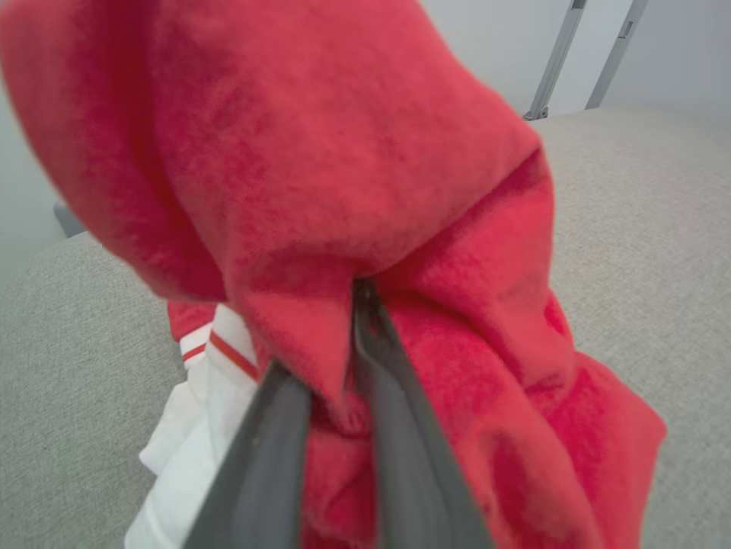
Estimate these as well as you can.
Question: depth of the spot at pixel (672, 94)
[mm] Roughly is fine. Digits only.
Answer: 824

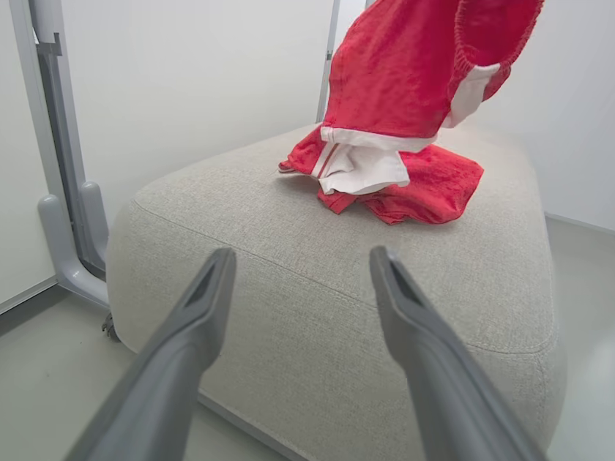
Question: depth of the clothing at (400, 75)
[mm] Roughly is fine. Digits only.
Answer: 346

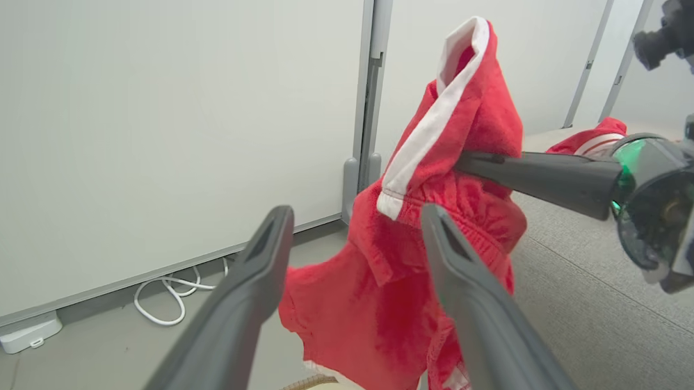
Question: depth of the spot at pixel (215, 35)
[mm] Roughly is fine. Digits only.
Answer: 600

